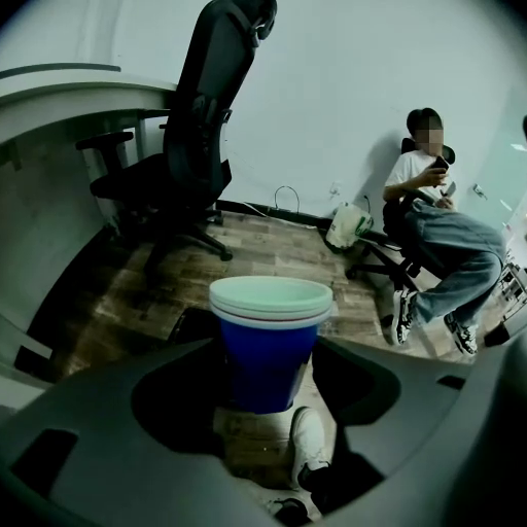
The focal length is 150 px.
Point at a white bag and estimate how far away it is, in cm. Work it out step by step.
Location: (351, 222)
Opposite edges: (332, 220), (362, 235)
Span in the image = √((362 − 332)² + (235 − 220)²) = 34 px
Real span ≈ 22.5 cm
Depth = focal length × real span ÷ span in the image = 150 × 22.5 ÷ 34 = 99.3 cm
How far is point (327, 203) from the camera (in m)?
1.130
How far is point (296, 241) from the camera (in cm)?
109.5
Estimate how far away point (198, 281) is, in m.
0.716
